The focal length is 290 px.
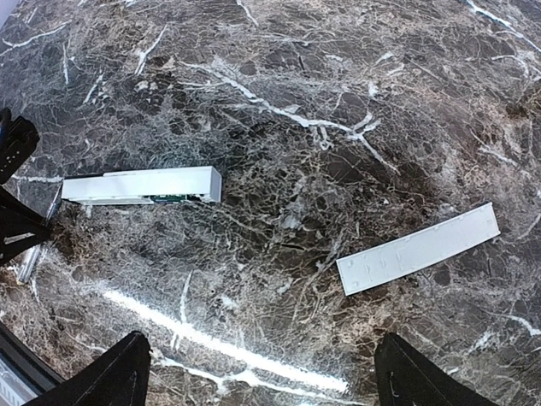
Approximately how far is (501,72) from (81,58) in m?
0.49

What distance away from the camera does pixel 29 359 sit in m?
0.23

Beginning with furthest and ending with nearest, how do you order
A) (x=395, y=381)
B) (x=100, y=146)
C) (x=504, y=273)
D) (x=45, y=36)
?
(x=45, y=36)
(x=100, y=146)
(x=504, y=273)
(x=395, y=381)

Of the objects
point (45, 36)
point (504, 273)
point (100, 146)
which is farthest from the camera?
point (45, 36)

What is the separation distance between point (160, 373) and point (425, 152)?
0.983 feet

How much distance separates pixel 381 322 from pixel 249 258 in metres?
0.12

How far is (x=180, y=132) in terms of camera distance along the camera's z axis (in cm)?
24.9

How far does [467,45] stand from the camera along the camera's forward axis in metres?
0.23

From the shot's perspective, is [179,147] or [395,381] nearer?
[395,381]

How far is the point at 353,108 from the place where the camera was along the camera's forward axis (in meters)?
0.23

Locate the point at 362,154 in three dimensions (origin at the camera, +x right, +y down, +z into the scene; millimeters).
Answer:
(75, -39, 228)

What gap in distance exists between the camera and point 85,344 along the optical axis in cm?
22.8

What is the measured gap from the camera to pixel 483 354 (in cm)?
18.9

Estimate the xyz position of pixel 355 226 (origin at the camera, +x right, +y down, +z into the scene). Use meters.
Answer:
(0.066, 0.018, 0.220)

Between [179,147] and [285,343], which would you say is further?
[179,147]

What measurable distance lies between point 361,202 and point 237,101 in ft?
0.45

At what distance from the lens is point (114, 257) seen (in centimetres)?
23.8

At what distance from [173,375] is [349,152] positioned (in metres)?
0.24

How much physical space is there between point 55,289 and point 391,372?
0.31m

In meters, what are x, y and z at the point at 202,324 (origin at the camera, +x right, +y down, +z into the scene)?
(-0.055, 0.099, 0.221)

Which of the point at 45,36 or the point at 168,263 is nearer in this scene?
the point at 168,263

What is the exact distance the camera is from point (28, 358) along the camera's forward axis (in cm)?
23.2

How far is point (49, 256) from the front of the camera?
0.25 m
